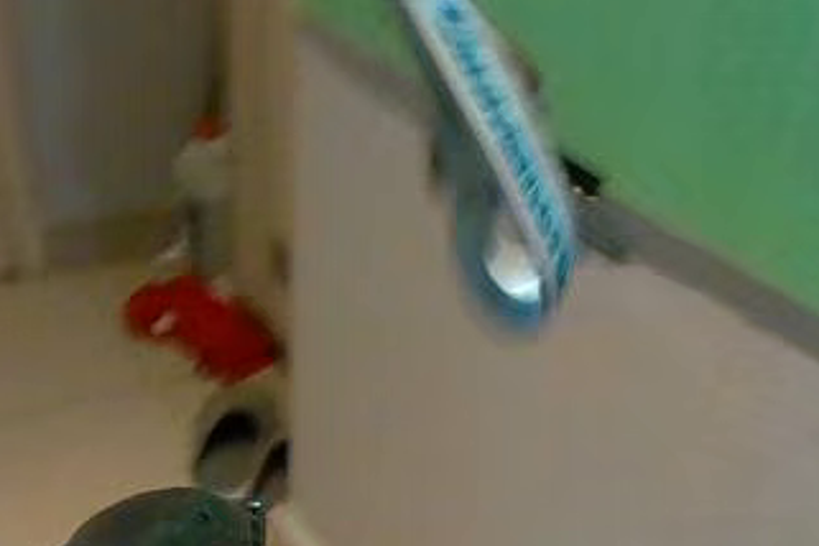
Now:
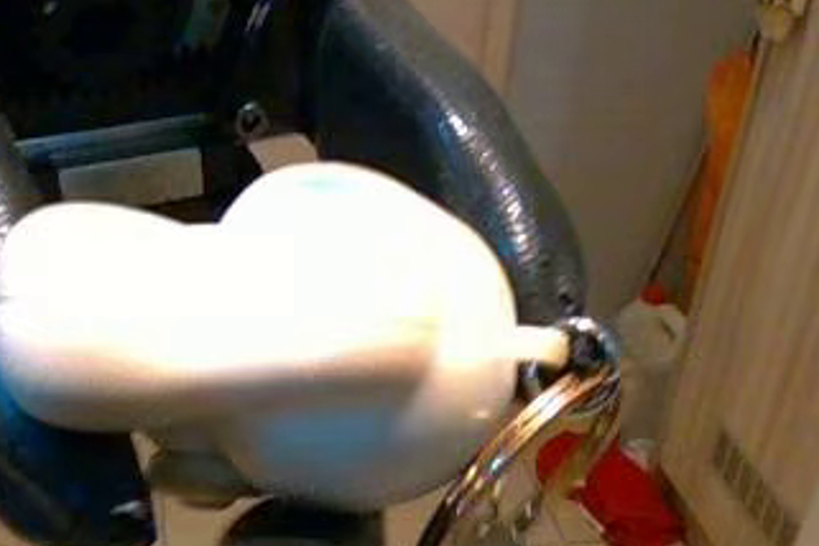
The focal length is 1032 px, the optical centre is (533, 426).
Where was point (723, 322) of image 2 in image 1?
[252, 133]
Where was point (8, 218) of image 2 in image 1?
out of view
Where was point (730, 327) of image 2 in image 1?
[258, 136]
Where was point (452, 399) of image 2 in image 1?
out of view
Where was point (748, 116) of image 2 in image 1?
out of view
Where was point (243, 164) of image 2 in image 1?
out of view
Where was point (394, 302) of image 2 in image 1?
out of view
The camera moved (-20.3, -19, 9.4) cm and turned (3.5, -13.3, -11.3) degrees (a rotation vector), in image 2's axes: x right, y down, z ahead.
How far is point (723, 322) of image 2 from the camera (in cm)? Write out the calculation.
Match in image 1: (252, 133)
Lens distortion: small
With the camera's turn undone = (252, 133) rotated by (-3.5, 13.3, 11.3) degrees = (553, 183)
Disparity in x = 553 − 723 = -170 px
Pixels from centre = 553 − 533 = 20 px
Depth = (focal length × move right − pixels from centre × move ahead) ÷ disparity = (1032 × (-20.3) − 20 × 9.4) ÷ (-170) = (-20949.6 − 188) ÷ (-170) = -21137.6 ÷ (-170) = 124.3 cm
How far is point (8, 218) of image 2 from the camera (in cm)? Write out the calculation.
Match in image 1: out of view, so can't triangulate
Depth by eye ≈ 8.1 cm
